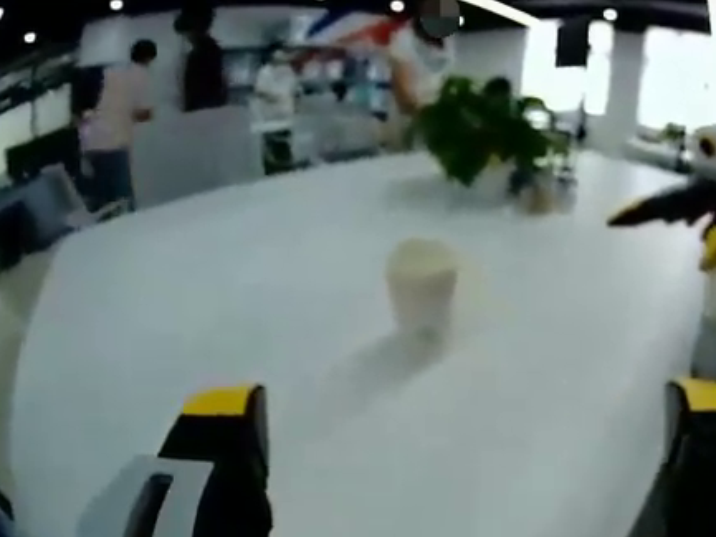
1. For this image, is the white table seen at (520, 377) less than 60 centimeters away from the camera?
yep
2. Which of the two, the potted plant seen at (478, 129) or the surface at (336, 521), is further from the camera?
The potted plant seen at (478, 129) is the farther one.
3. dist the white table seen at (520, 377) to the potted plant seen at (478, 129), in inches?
The distance is about 21.2 inches.
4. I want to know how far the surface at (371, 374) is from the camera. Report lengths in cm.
Its depth is about 35.9 centimeters.
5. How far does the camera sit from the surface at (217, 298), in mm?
Around 506 millimeters.
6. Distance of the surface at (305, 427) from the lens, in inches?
I'd estimate 11.9 inches.
